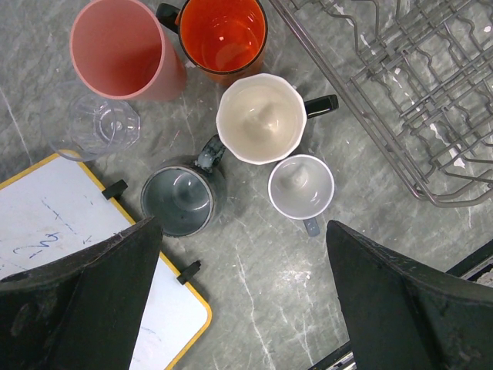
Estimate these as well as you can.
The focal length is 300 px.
**A tray lid slides in from the camera's right side. Which is hidden last: the light grey mug located at column 302, row 185 or the dark grey mug located at column 183, row 194?**
the dark grey mug

**When swapping the pink tumbler and the orange mug located at column 223, row 34, which object travels toward the right of the frame: the orange mug located at column 223, row 34 or the pink tumbler?**
the pink tumbler

**Which vertical edge of the picture, left or right, is furthest from the pink tumbler?**
right

**Which of the dark grey mug located at column 183, row 194 or the light grey mug located at column 302, row 185 could be slid right, as the camera sees it, without getting any closer to the other?**
the light grey mug

